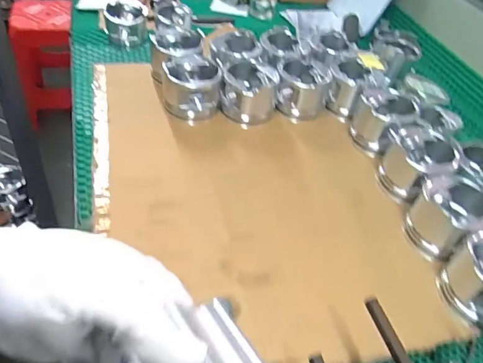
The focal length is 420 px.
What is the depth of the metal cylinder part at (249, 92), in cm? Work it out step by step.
Edges: (249, 60), (249, 125)
True size ≈ 11.1 cm
Size in pixels = 125 - 60 = 65 px
Depth = focal length · true size / size in pixels = 420 · 11.1 / 65 = 71.7 cm
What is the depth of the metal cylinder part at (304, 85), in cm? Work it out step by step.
Edges: (299, 58), (299, 120)
True size ≈ 11.0 cm
Size in pixels = 120 - 58 = 62 px
Depth = focal length · true size / size in pixels = 420 · 11.0 / 62 = 74.5 cm
